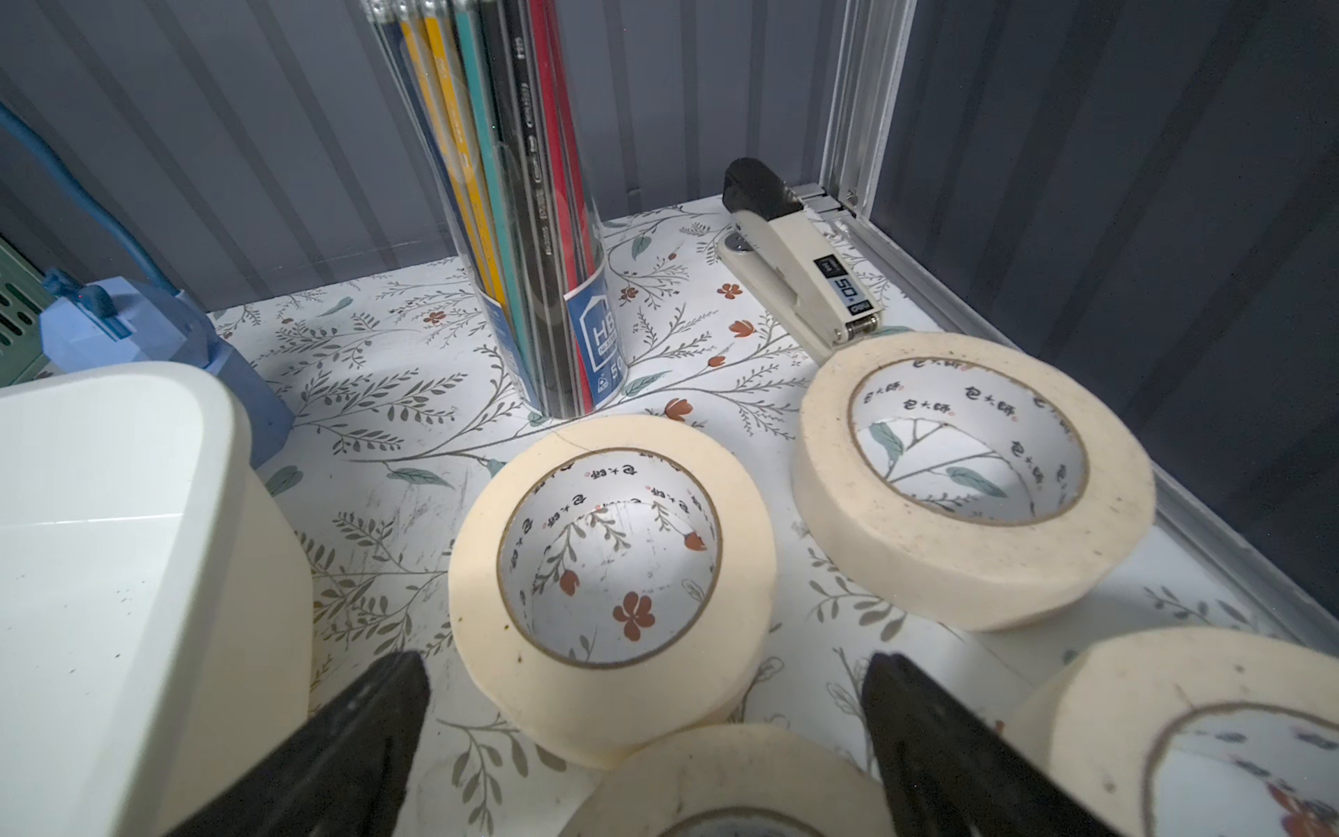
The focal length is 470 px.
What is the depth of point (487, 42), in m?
0.154
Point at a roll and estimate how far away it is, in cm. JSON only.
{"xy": [973, 480], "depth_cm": 21.1}
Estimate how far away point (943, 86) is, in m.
0.346
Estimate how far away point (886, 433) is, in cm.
23.4
